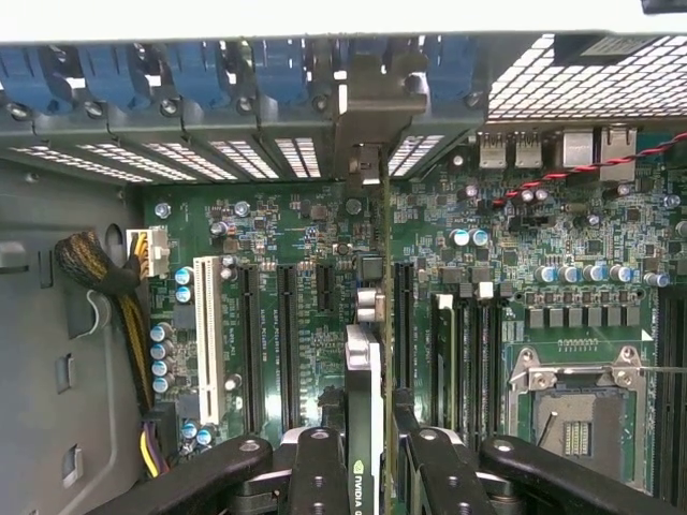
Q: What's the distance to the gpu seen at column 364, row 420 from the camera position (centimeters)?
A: 14cm.
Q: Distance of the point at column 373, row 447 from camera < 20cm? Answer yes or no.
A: Yes.
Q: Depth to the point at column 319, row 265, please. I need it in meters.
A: 0.22m.
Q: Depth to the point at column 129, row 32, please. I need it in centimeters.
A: 7cm.
